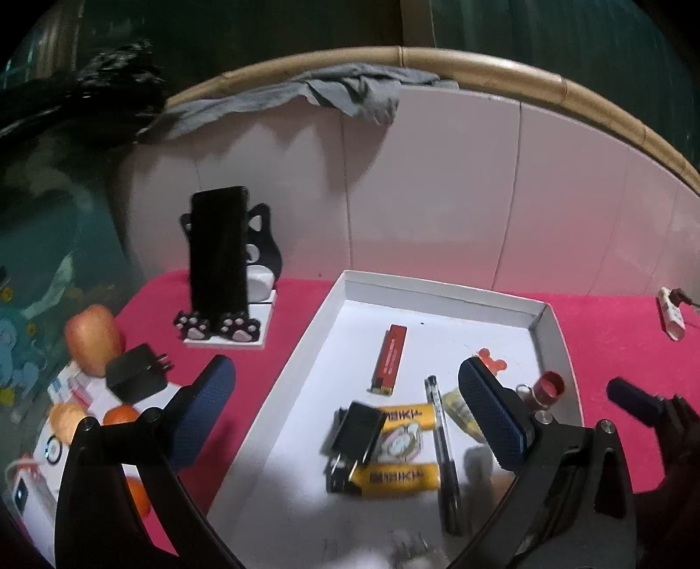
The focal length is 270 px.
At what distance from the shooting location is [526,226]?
0.27m

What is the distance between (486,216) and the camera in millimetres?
275

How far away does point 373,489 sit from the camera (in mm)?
145

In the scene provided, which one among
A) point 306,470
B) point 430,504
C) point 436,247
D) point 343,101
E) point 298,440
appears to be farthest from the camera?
point 436,247

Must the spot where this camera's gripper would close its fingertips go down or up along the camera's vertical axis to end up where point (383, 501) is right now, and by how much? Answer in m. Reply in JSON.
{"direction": "down", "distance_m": 0.118}

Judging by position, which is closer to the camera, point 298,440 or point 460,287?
point 298,440

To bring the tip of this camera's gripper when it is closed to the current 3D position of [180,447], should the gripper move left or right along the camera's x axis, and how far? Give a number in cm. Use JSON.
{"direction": "left", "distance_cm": 4.9}

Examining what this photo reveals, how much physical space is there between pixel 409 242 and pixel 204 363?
0.887 feet

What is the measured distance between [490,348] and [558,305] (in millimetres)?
157

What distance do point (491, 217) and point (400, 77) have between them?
0.19m

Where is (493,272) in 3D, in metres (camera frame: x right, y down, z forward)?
(0.193, -0.019, 0.315)

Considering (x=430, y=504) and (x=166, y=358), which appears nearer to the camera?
(x=430, y=504)

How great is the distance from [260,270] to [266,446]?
0.643 ft

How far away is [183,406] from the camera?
2.69 inches

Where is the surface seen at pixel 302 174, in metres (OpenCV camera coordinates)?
(-0.049, -0.125, 0.281)

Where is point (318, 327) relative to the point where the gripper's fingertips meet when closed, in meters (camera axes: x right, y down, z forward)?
(-0.026, 0.004, 0.125)

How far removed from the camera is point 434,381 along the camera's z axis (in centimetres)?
22.6

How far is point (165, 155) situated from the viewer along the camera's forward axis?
0.28 m

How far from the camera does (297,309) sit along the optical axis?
31.8 centimetres

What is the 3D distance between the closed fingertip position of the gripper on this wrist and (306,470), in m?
0.12

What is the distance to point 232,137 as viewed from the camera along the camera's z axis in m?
0.26

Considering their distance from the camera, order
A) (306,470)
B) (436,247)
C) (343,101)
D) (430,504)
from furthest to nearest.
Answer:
(436,247) > (343,101) > (306,470) > (430,504)

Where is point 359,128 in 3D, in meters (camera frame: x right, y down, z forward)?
(0.014, -0.163, 0.243)

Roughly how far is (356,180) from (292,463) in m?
0.28

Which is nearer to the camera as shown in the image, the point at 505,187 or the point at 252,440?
the point at 252,440

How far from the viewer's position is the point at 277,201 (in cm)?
30.4

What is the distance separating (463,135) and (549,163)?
0.371 ft
